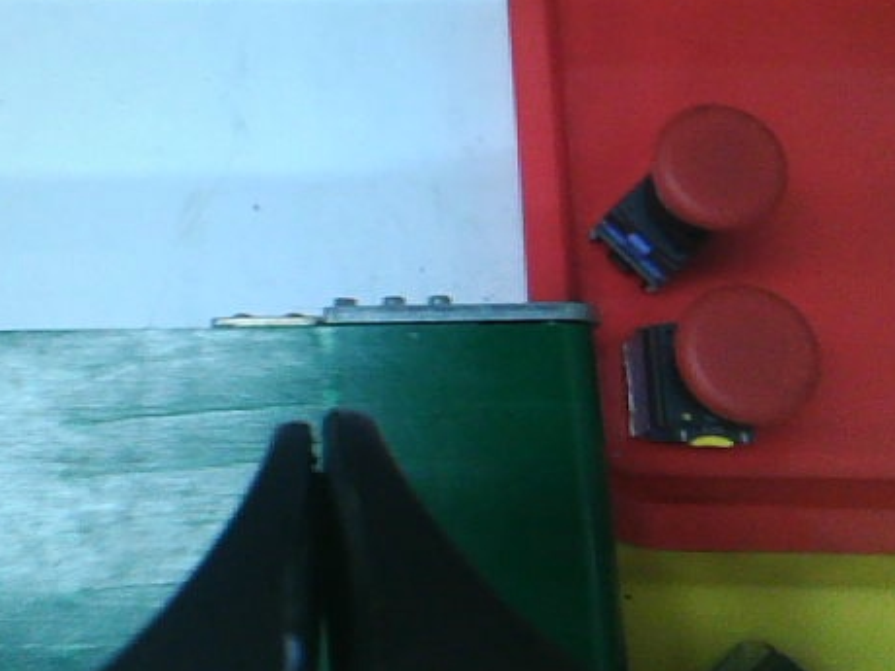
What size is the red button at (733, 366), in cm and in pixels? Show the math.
Actual span ≈ 3.6 cm
Opposite edges: (700, 400), (792, 308)
Apparent span = √((792 - 700)² + (400 - 308)²) = 130 px
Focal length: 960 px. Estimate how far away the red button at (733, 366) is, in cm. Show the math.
Depth = focal length × actual span / apparent span = 960 × 3.6 / 130 = 26.6 cm
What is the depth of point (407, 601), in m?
0.08
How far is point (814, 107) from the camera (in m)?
0.36
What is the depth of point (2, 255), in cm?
35.8
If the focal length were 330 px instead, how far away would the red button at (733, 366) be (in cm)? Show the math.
Depth = focal length × actual span / apparent span = 330 × 3.6 / 130 = 9.1 cm
